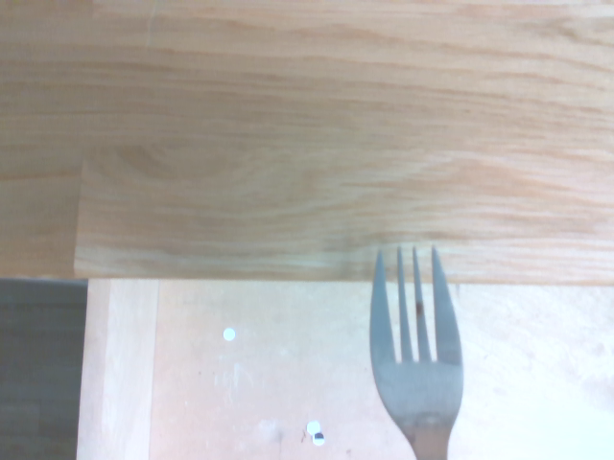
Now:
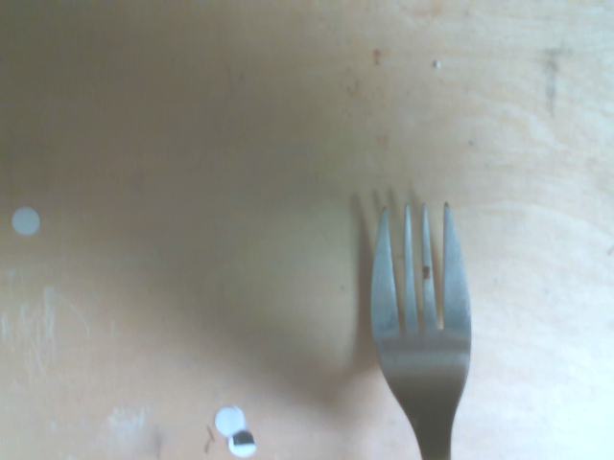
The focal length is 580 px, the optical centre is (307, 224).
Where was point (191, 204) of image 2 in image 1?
[299, 328]
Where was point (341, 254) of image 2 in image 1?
[364, 353]
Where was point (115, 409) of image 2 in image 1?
[262, 420]
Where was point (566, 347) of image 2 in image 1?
[464, 399]
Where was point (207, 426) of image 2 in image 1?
[303, 430]
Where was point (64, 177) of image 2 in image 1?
[246, 315]
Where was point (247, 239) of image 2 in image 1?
[323, 344]
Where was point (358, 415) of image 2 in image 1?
[371, 427]
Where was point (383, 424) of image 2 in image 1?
[382, 432]
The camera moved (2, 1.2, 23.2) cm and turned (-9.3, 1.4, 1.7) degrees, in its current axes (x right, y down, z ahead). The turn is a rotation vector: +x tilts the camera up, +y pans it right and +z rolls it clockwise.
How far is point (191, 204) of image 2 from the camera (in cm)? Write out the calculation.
In image 1: (299, 328)
Lens distortion: small
Corrected for the turn = (299, 328) rotated by (9.3, -1.4, -1.7) degrees = (287, 233)
Shift in x = 287 - 191 = 96 px
Pixels from centre = 287 - 307 = -20 px
Depth = (focal length * move right - pixels from centre * move ahead) / shift = (580 * 2 - (-20) * 23.2) / 96 = (1160 - (-464)) / 96 = 1624 / 96 = 16.9 cm
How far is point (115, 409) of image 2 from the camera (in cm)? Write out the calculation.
In image 1: (262, 420)
Lens distortion: small
Corrected for the turn = (262, 420) rotated by (9.3, -1.4, -1.7) degrees = (254, 321)
Shift in x = 254 - 115 = 139 px
Pixels from centre = 254 - 307 = -53 px
Depth = (focal length * move right - pixels from centre * move ahead) / shift = (580 * 2 - (-53) * 23.2) / 139 = (1160 - (-1229.6)) / 139 = 2389.6 / 139 = 17.2 cm
